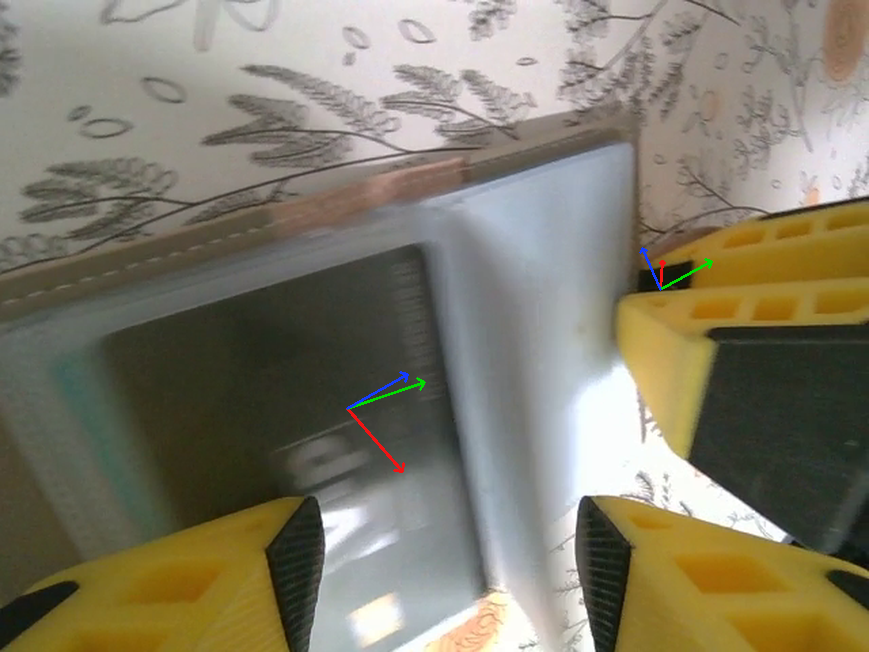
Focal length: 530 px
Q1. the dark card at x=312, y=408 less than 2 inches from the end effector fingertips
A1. yes

